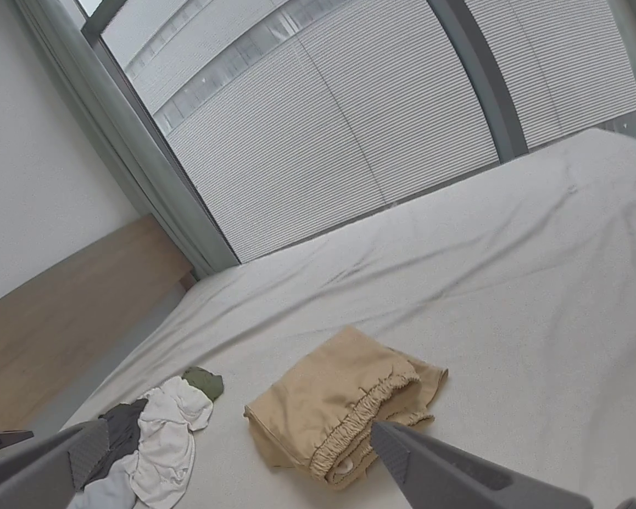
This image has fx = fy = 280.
Tell which is farther away: the spot at [394, 111] or the spot at [309, 220].
Answer:
the spot at [309, 220]
Could you work out the distance between the spot at [258, 479] and the spot at [394, 111]? (Unit: mm) Roughly is fine. Write numbers in words.
Answer:
one thousand two hundred sixty-two millimetres
How far is the spot at [267, 320] from the spot at [247, 19]? (Unit: mm) Roughly is fine. Write numbers in words.
Answer:
one thousand two hundred fifty millimetres
Please report the distance between the lens and the spot at [104, 69]. (Unit: mm) Roughly is fine. Write numbers in words.
Answer:
one thousand twenty-two millimetres
Distance from the spot at [190, 317] to the spot at [104, 69]? (Unit: mm) Roughly is fine. Write numbers in words.
Answer:
one thousand three hundred thirteen millimetres
